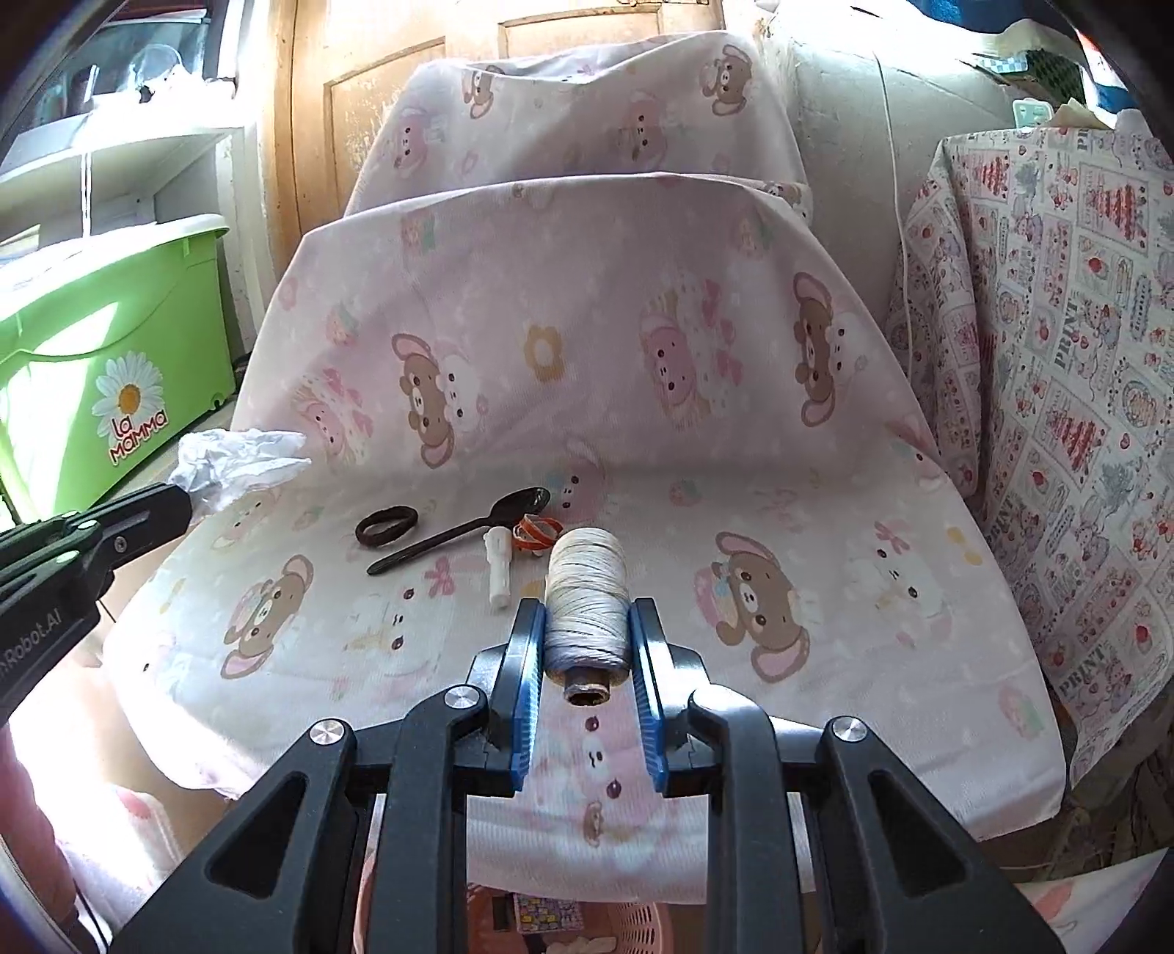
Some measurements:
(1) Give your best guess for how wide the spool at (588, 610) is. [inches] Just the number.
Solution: 0.8
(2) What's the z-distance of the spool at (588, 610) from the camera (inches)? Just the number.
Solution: 4.5
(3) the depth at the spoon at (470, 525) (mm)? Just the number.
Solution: 257
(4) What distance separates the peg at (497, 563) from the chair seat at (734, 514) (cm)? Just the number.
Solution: 14.3
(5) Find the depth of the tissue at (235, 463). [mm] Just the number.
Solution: 136
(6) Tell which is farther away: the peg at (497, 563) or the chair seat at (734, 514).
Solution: chair seat
